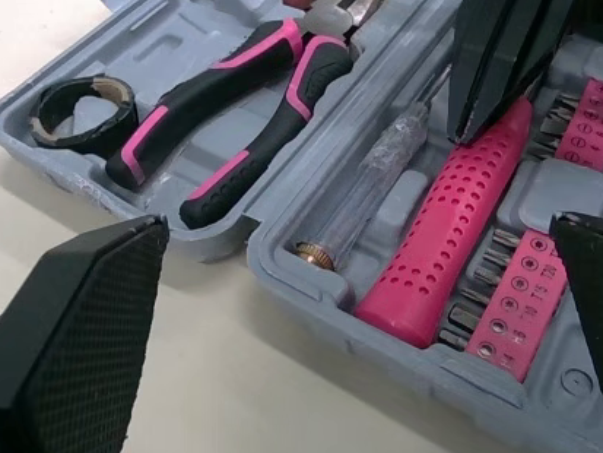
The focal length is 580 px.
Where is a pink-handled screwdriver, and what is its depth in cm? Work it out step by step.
Position in the image: (403, 304)
Endpoints: (425, 200), (484, 229)
Span in the image = √((484 - 425)² + (229 - 200)²) = 66 px
Physical span ≈ 2.0 cm
Distance from the camera = focal length × physical span / span in the image = 580 × 2.0 / 66 = 17.6 cm
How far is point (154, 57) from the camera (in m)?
0.260
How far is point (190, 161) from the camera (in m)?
0.220
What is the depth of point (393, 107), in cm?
21.6
